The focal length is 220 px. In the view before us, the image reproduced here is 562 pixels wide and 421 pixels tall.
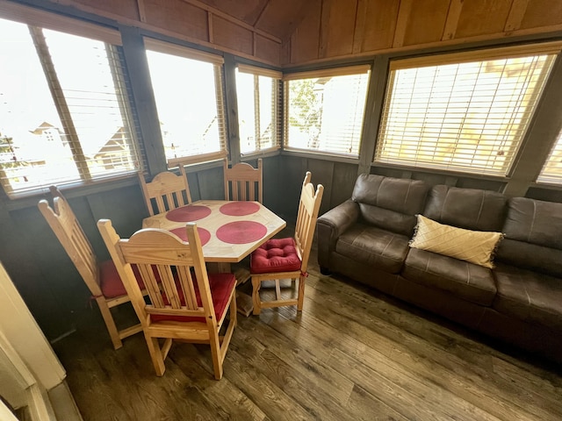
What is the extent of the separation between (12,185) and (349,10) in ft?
10.0

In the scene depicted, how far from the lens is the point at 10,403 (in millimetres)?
1012

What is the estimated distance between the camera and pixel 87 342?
153cm

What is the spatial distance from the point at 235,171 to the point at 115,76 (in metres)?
1.16

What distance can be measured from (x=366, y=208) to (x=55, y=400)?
2695 millimetres

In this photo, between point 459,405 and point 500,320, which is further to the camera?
point 500,320

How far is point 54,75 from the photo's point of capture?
4.28 ft

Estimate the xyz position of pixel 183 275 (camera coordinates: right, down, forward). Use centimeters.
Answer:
(-47, 31, 103)

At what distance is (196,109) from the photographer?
2082mm

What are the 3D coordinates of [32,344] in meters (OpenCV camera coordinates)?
(-1.34, 0.72, 1.16)

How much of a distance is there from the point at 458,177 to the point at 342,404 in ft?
7.20

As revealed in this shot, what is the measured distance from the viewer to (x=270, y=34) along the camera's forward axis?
97.7 inches

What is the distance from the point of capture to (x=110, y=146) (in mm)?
1617

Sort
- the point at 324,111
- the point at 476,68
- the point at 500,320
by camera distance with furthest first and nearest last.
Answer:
the point at 324,111 → the point at 476,68 → the point at 500,320

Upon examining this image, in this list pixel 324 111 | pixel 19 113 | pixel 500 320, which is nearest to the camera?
pixel 19 113

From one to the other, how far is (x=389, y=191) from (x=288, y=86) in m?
1.89

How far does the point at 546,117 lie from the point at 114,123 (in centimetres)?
332

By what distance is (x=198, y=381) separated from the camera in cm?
132

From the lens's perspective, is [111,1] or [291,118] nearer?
[111,1]

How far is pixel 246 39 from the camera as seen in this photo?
2273mm

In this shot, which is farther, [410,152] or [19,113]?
[410,152]

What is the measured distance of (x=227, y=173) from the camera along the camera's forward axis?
7.50ft

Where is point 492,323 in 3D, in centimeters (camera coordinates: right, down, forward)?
(147, 79, 150)
